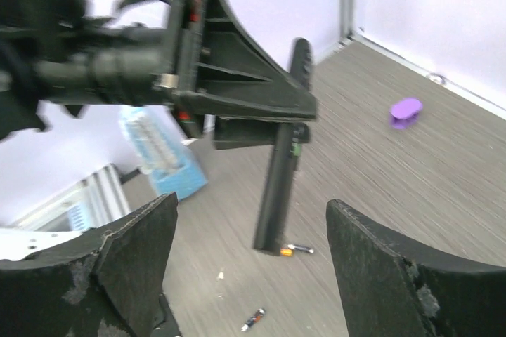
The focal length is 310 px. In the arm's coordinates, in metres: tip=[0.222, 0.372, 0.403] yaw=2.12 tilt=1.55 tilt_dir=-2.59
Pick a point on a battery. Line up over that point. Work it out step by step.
Battery: pixel (259, 314)
Where the gripper would land: (264, 235)
Error right in the image ≈ -0.080 m
Error up in the image ≈ 0.036 m (measured parallel to the ground, though from here the point appears below the landing spot)
Image right, in the arm's axes = (cos(yaw), sin(yaw)) = (cos(2.12), sin(2.12)) = (-0.522, 0.853)
Image up, in the arm's axes = (-sin(yaw), cos(yaw)) = (-0.853, -0.522)
Move = error right * image right + error up * image up = -0.080 * (-0.522, 0.853) + 0.036 * (-0.853, -0.522) = (0.011, -0.087) m
New position = tip + move = (0.222, 0.372) + (0.011, -0.087) = (0.233, 0.285) m
Distance to move = sqrt(0.011^2 + (-0.087)^2) = 0.088 m
Lined up before moving (within 0.02 m)? 0.088 >= 0.02, so no
